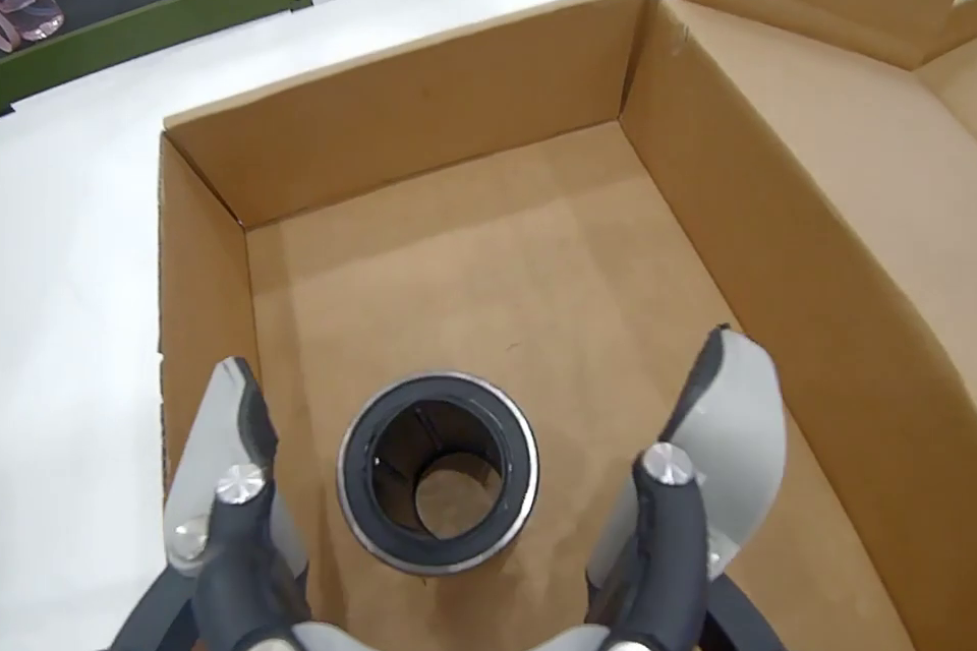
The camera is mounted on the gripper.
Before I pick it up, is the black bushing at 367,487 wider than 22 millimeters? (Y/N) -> Y.
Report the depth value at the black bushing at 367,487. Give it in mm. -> Around 118 millimeters.
